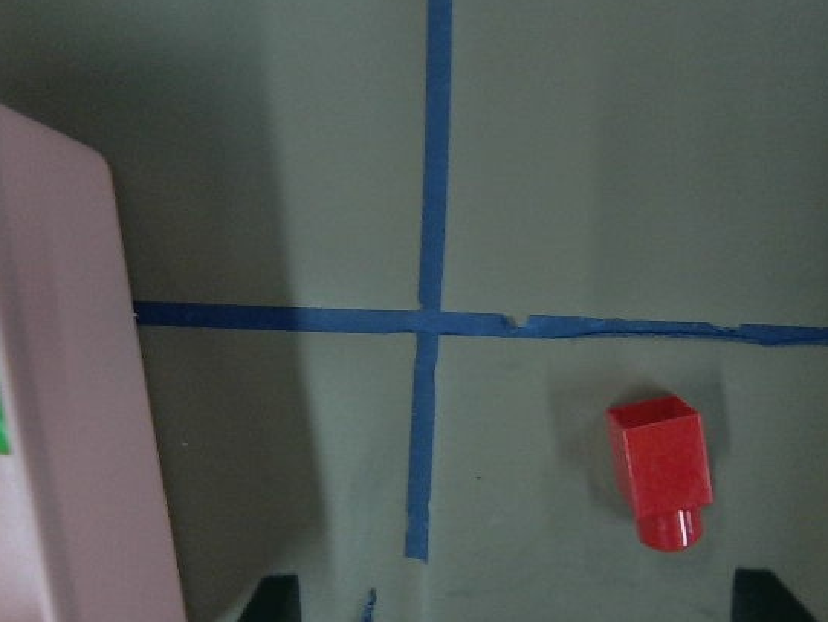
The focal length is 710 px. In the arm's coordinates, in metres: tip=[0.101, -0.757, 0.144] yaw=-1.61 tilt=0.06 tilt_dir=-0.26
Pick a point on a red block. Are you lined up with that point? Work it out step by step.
Red block: at (656, 433)
Where the gripper would land: (484, 451)
Offset right in the image: about 0.065 m
Offset up in the image: about 0.013 m
Image right, in the arm's axes = (cos(yaw), sin(yaw)) = (cos(-1.61), sin(-1.61)) = (-0.039, -0.999)
Image up, in the arm's axes = (-sin(yaw), cos(yaw)) = (0.999, -0.039)
Move = offset right * image right + offset up * image up = 0.065 * (-0.039, -0.999) + 0.013 * (0.999, -0.039) = (0.010, -0.065) m
Target = tip + move = (0.101, -0.757) + (0.010, -0.065) = (0.111, -0.822) m
Length of the move = sqrt(0.010^2 + (-0.065)^2) = 0.066 m
Lined up (within 0.02 m)? 0.066 >= 0.02, so no
